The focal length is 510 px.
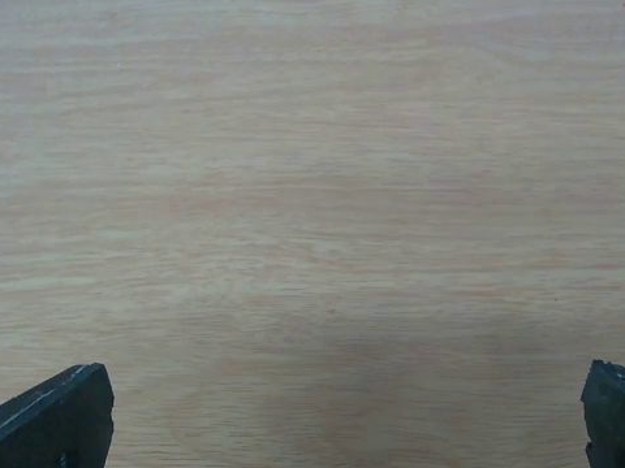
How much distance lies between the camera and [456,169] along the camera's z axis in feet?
0.684

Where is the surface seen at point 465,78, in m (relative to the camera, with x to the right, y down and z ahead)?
(0.075, -0.076, 0.244)

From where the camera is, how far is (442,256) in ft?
0.603

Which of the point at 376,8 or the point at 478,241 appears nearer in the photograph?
the point at 478,241

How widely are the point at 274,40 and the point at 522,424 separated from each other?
0.225 metres

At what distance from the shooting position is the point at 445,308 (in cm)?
17.1

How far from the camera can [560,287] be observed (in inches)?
6.73

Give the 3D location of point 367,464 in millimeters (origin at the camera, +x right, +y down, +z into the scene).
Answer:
(16, 65, 145)

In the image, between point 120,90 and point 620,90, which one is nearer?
point 620,90

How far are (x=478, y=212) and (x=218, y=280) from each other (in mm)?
101

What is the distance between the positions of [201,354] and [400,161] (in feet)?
0.361

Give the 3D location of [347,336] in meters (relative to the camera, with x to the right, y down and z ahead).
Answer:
(0.012, 0.034, 0.170)

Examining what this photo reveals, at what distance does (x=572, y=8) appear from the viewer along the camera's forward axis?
27.3 centimetres

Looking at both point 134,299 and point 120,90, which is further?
point 120,90

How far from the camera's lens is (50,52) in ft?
0.970

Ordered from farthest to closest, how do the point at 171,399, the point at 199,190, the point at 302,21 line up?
1. the point at 302,21
2. the point at 199,190
3. the point at 171,399

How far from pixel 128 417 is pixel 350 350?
7.1 centimetres

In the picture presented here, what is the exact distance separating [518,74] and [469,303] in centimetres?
13.2

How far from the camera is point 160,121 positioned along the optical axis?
0.810 feet

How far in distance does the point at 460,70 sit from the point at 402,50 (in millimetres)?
34

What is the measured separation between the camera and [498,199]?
0.646 ft

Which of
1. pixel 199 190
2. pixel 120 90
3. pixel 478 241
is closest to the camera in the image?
pixel 478 241

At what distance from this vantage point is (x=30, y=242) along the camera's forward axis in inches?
8.23
